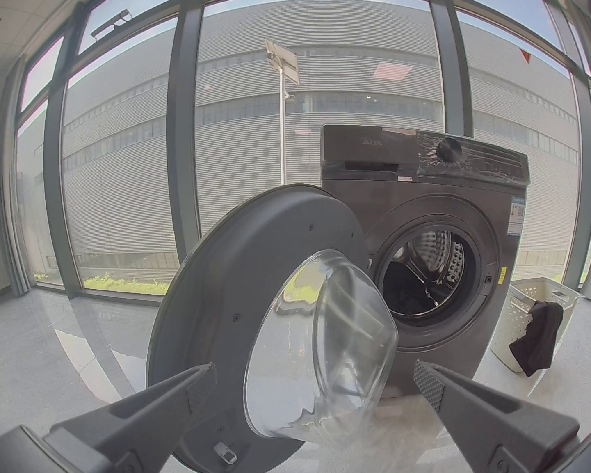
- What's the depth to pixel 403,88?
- Roughly 930 millimeters
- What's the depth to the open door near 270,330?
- Roughly 202 millimeters
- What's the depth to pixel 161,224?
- Roughly 1182 millimeters
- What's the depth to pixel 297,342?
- Roughly 223 millimeters
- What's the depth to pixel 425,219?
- Roughly 458 millimeters
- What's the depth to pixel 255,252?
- Roughly 182 millimeters
